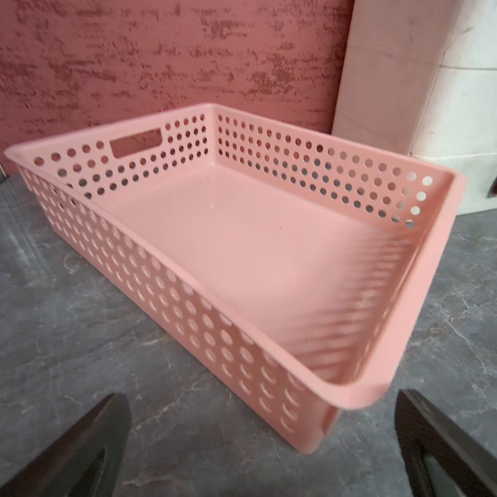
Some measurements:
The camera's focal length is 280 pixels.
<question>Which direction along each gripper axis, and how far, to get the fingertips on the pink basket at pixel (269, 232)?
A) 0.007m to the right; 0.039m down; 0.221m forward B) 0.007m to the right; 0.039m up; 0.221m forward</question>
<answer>A</answer>
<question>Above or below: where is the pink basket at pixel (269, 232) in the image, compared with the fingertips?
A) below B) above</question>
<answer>B</answer>
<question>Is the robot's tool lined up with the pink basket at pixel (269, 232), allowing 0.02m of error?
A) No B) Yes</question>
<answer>A</answer>
